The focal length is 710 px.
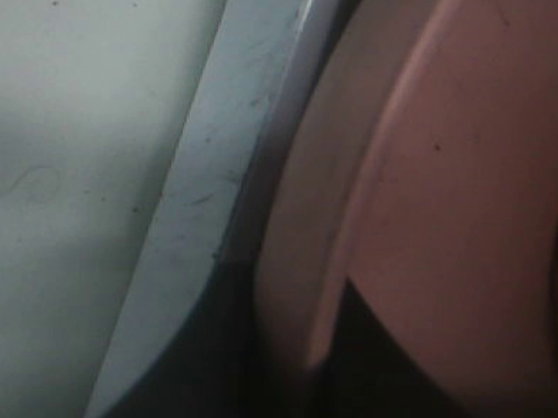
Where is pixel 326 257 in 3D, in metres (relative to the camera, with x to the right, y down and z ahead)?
(0.006, 0.006, 0.087)

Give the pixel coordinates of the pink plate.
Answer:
(487, 173)

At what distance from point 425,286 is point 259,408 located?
5.4cm

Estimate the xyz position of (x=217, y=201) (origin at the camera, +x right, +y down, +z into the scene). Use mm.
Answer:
(-11, -1, 133)

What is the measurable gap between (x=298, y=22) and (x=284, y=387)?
6.4 cm

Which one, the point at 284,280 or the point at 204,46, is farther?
the point at 204,46

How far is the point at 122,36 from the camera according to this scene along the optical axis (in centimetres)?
15.4

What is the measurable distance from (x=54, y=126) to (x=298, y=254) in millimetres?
83

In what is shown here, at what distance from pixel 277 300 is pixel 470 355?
0.236ft

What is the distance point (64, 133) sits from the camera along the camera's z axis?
154mm

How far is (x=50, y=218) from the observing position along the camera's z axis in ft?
0.521

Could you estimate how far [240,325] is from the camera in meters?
0.096

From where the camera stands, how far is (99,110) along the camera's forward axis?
0.157 metres

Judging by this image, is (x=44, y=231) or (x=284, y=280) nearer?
(x=284, y=280)

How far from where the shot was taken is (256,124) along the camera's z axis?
12.8cm

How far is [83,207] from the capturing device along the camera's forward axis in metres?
0.162

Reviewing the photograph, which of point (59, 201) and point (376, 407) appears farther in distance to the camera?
point (59, 201)

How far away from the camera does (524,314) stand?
0.157m
